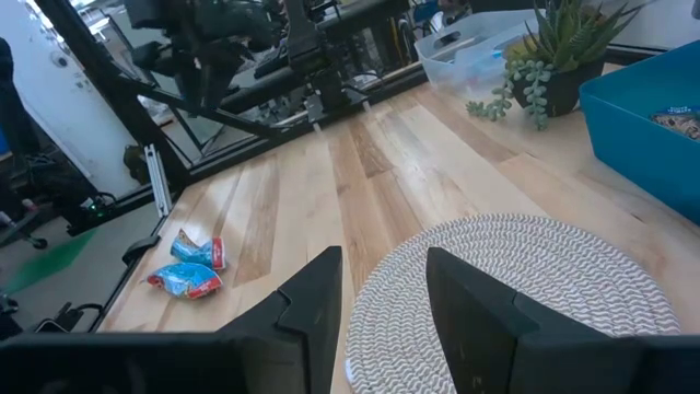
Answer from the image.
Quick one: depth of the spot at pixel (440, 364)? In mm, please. Approximately 213 mm
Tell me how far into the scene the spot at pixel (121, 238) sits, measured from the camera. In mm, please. Approximately 654 mm
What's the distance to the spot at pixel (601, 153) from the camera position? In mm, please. Approximately 314 mm
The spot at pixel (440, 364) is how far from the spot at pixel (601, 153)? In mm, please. Approximately 242 mm
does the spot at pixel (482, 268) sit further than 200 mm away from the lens Yes
